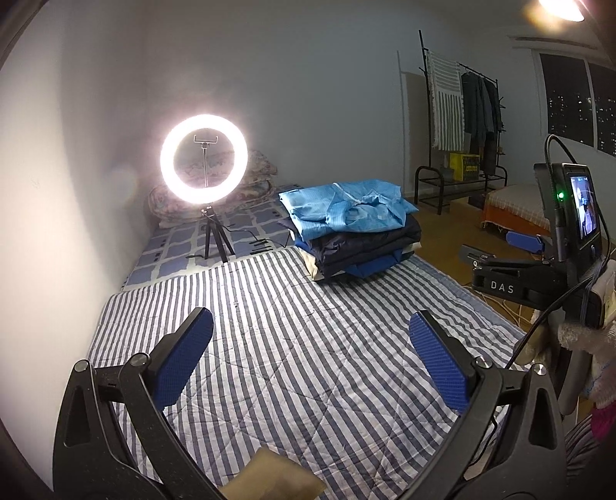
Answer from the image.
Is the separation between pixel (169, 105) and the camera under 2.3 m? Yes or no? Yes
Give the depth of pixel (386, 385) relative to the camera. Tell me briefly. The camera is separated from pixel (386, 385) by 0.34 m.
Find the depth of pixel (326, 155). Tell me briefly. Relative to the camera, pixel (326, 155) sits at a depth of 1.95 m.
